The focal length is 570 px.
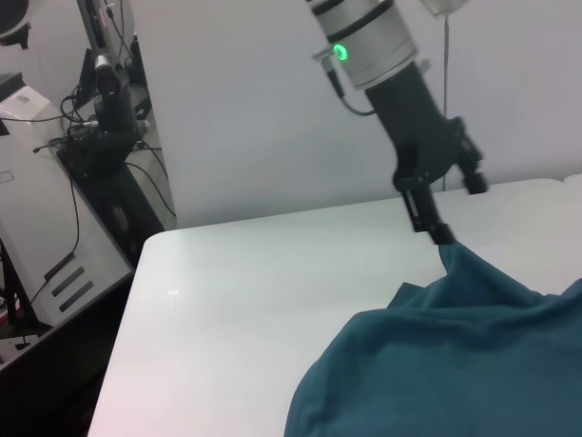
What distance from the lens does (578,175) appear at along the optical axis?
0.806 m

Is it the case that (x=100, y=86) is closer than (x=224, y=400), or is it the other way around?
(x=224, y=400)

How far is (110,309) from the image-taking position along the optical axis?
72.6 cm

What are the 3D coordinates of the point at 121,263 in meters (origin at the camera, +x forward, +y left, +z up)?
(1.766, 0.516, -0.136)

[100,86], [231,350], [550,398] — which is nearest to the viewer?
[550,398]

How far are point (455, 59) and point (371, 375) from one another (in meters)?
0.440

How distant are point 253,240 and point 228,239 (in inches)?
1.38

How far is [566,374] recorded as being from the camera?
0.460 metres

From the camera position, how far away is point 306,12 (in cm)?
70.5

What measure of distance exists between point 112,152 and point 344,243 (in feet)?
3.389

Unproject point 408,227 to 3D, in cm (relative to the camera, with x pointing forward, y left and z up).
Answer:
(73.3, -15.0, -1.1)

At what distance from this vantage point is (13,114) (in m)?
1.646

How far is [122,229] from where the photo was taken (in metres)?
1.793

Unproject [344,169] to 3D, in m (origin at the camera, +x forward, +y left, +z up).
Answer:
(0.805, -0.075, 0.068)

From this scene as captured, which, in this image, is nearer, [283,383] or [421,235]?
[283,383]

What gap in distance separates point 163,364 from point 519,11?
0.582 meters

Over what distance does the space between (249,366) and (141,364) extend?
0.107 meters

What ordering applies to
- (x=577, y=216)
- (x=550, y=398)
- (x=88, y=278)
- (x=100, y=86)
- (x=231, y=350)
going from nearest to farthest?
(x=550, y=398), (x=231, y=350), (x=577, y=216), (x=100, y=86), (x=88, y=278)

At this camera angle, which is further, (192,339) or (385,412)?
(192,339)

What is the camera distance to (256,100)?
2.478 ft

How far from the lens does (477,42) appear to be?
727 mm

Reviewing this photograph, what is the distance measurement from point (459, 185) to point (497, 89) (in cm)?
14.1

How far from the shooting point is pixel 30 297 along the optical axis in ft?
5.898
